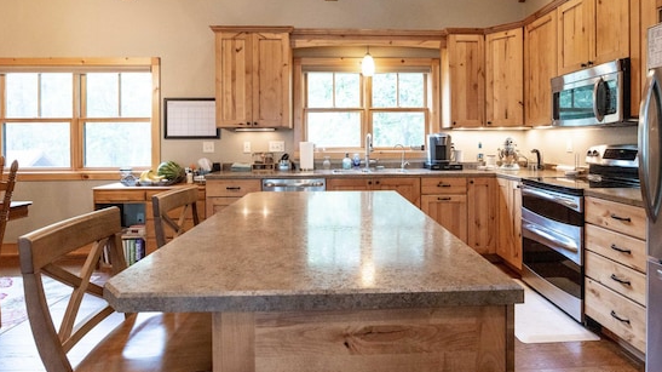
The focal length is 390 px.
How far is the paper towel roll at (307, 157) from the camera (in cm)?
400.8
